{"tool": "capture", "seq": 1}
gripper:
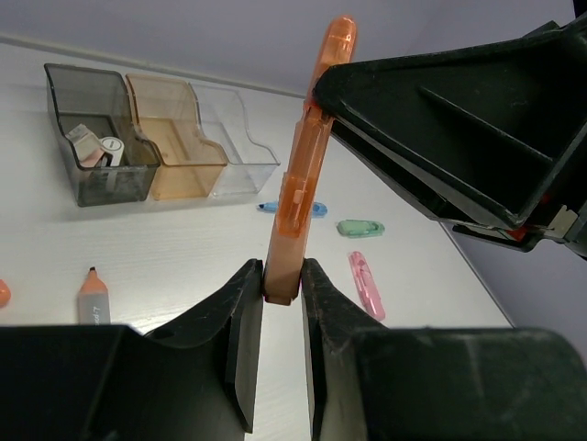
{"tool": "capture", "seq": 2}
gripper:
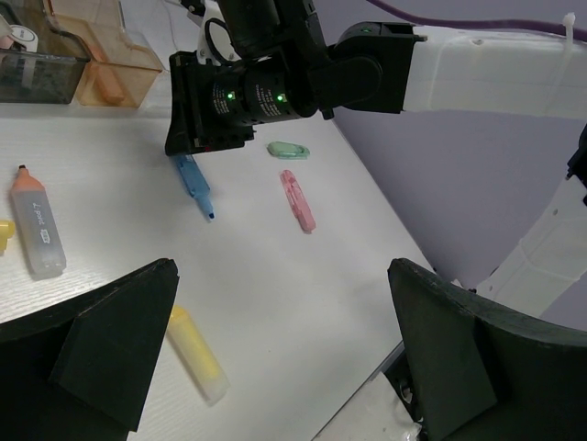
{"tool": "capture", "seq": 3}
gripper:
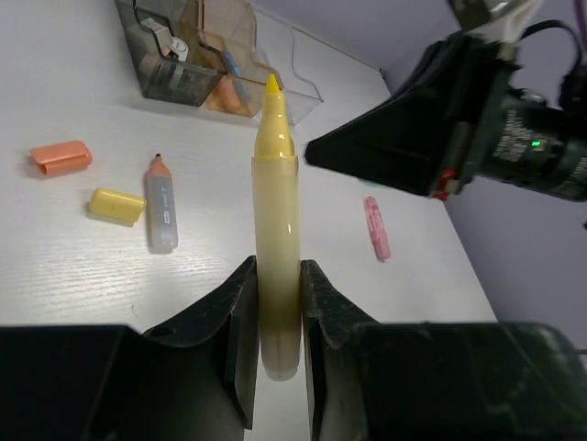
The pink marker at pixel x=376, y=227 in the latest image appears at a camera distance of 0.560 m.
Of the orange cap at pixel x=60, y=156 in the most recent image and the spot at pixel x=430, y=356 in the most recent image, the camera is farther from the orange cap at pixel x=60, y=156 in the most recent image.
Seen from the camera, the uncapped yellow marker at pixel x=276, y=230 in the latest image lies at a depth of 0.114 m.
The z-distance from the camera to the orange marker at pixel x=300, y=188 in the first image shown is 0.128 m.
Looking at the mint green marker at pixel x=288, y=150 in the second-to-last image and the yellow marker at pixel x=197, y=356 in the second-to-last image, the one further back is the mint green marker.
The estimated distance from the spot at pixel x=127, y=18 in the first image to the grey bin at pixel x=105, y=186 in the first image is 0.329 m.
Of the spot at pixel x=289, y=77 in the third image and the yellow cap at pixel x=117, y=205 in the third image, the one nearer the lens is the yellow cap at pixel x=117, y=205 in the third image.
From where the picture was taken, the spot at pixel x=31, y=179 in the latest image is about 0.283 m away.
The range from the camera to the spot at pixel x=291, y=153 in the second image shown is 0.614 m.
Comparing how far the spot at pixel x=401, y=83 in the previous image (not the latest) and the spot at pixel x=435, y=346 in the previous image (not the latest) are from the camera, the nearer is the spot at pixel x=435, y=346 in the previous image (not the latest).
